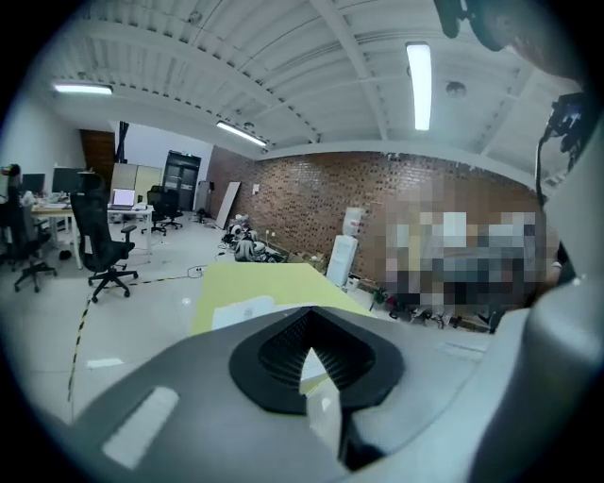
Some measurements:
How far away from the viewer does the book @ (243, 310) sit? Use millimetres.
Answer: About 374 millimetres from the camera.
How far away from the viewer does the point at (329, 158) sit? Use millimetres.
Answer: About 2733 millimetres from the camera.
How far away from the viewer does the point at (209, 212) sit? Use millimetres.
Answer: About 6202 millimetres from the camera.
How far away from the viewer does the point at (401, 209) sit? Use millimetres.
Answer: About 2017 millimetres from the camera.
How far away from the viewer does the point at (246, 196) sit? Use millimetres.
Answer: About 4420 millimetres from the camera.
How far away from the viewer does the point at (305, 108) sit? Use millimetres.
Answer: About 2010 millimetres from the camera.
